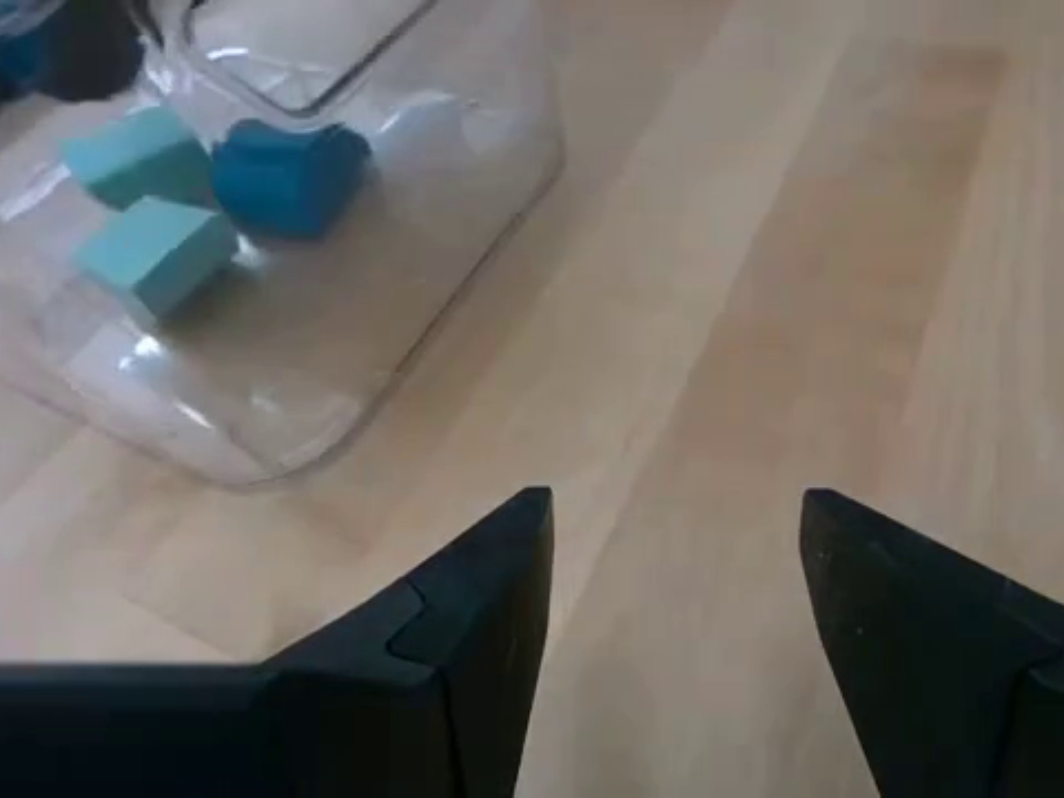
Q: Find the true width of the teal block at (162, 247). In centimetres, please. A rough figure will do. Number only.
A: 3
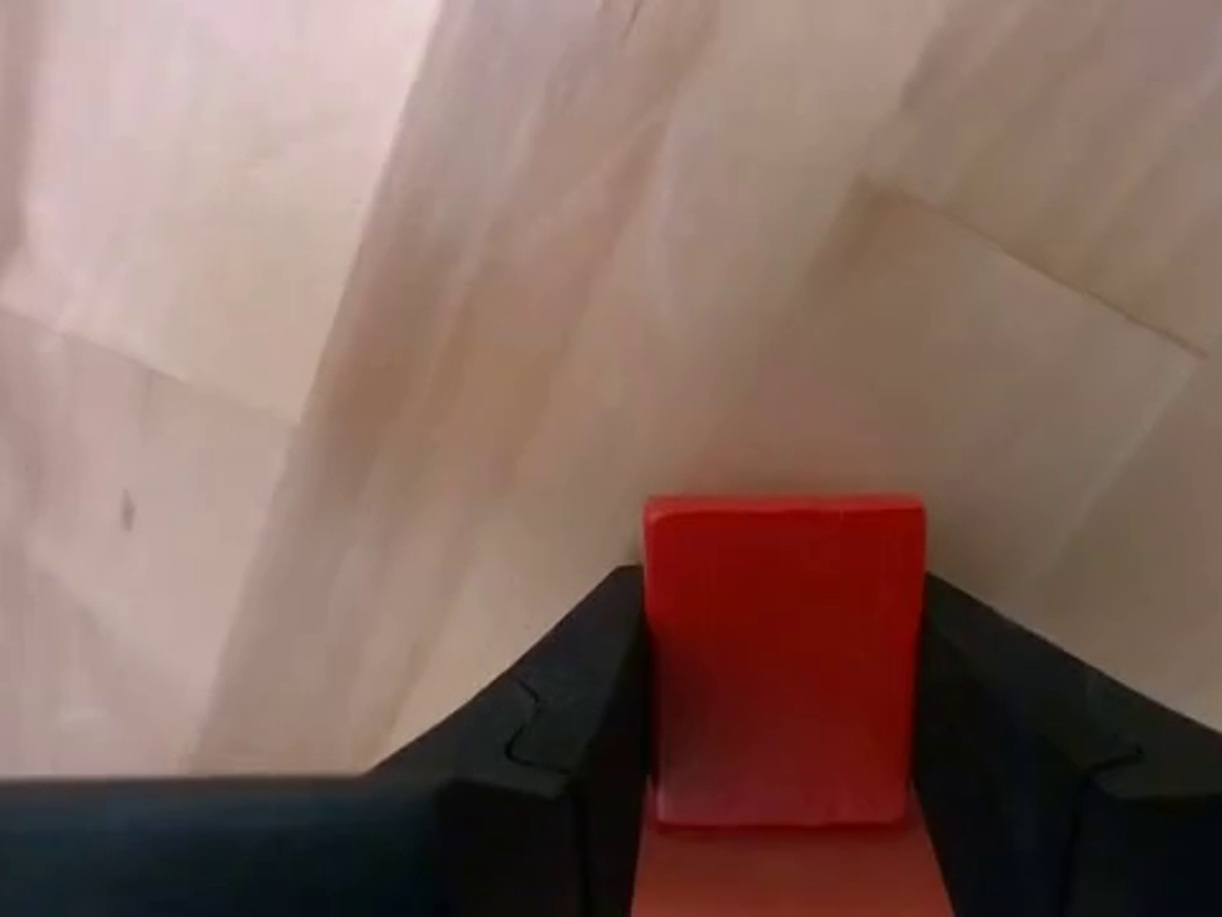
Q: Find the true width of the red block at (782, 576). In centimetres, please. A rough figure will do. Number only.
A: 3
